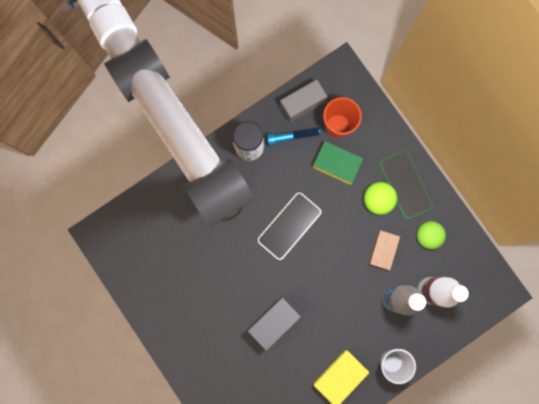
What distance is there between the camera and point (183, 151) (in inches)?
41.13

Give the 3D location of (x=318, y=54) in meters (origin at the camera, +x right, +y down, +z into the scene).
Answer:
(0.184, -0.553, 2.502)

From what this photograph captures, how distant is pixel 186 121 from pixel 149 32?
5.125ft

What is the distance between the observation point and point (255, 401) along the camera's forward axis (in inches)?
57.89

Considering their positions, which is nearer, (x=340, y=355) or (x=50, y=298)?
(x=340, y=355)

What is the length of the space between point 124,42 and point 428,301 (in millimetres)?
821

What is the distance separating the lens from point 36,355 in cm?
237.8

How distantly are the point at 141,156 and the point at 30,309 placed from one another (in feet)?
2.216

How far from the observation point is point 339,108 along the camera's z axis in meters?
1.499

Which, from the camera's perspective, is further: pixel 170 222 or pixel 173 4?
pixel 173 4

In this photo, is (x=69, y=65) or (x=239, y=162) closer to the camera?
(x=239, y=162)

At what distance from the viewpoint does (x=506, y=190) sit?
2.052m

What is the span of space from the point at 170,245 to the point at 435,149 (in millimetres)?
1241

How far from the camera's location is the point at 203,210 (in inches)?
39.51

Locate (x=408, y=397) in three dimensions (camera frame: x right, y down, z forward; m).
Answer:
(0.490, 0.693, 2.366)

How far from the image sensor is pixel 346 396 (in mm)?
1442

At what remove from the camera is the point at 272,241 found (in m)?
1.501

